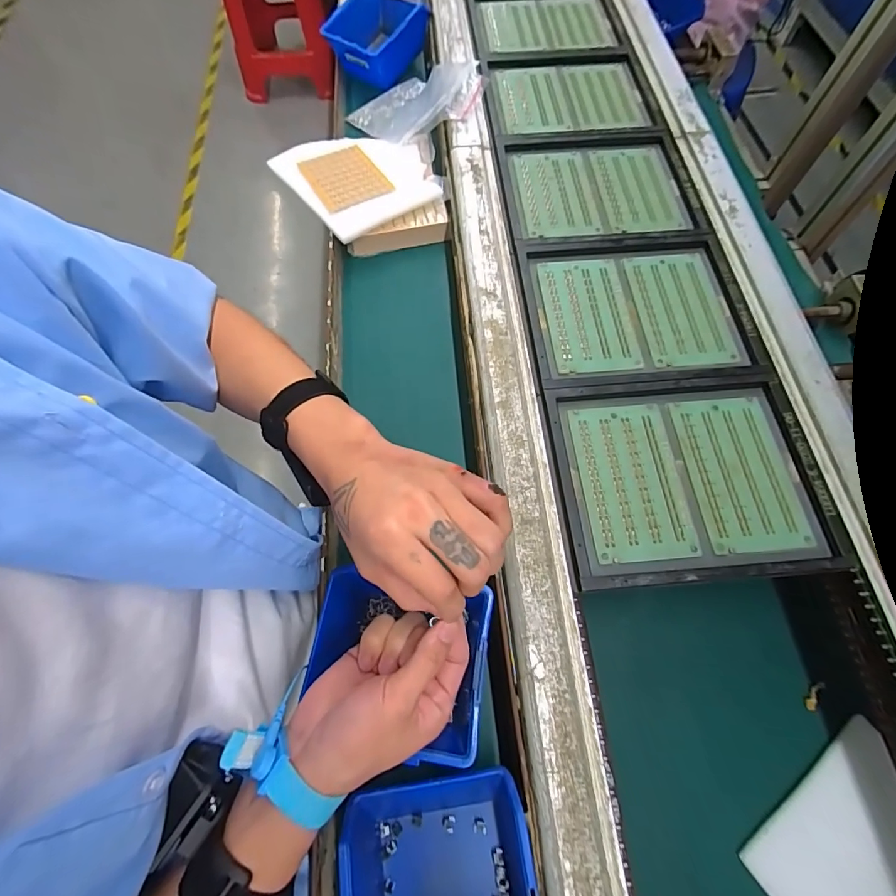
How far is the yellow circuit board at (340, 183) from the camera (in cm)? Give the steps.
Edge pixels: (297, 164), (394, 190)
Actual size ≈ 12.7 cm
Size in the image = √((394 − 297)² + (190 − 164)²) = 100 px
Focal length ≈ 450 px
Distance from the camera = focal length × actual size ÷ size in the image = 450 × 12.7 ÷ 100 = 57.1 cm
